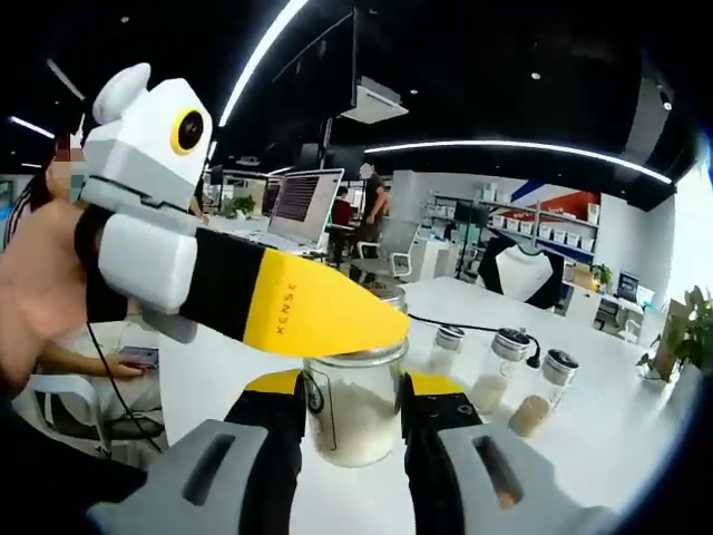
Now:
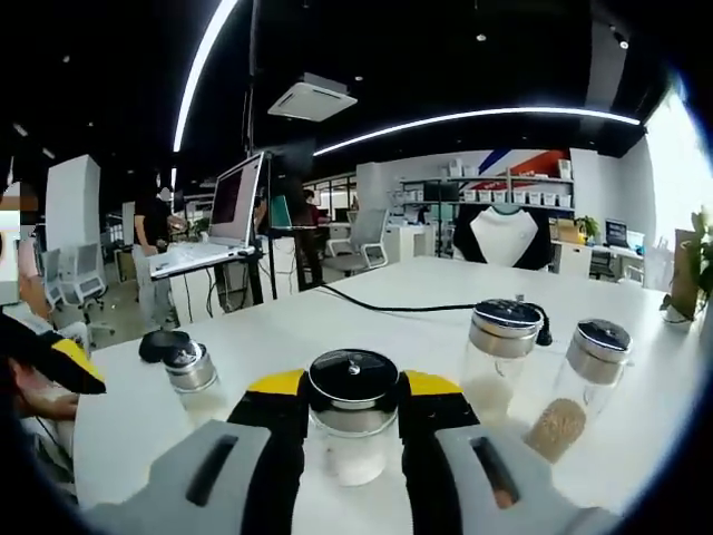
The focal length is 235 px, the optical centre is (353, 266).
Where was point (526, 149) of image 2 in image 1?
[559, 186]
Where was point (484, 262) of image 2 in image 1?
[500, 293]
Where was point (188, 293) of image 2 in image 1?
hidden
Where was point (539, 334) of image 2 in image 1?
[531, 358]
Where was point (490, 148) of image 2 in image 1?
[525, 179]
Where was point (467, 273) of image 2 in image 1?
[484, 300]
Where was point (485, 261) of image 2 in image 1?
[501, 292]
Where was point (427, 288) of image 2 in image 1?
[454, 308]
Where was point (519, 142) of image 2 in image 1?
[554, 178]
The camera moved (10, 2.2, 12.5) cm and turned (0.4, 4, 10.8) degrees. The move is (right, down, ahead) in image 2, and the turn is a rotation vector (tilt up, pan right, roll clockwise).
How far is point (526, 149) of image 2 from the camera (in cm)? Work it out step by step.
Match in image 1: (559, 186)
Lens distortion: too large to triangulate
Estimated depth ≈ 347.6 cm
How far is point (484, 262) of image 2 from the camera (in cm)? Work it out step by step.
Match in image 1: (500, 293)
Lens distortion: too large to triangulate
Estimated depth ≈ 90.5 cm
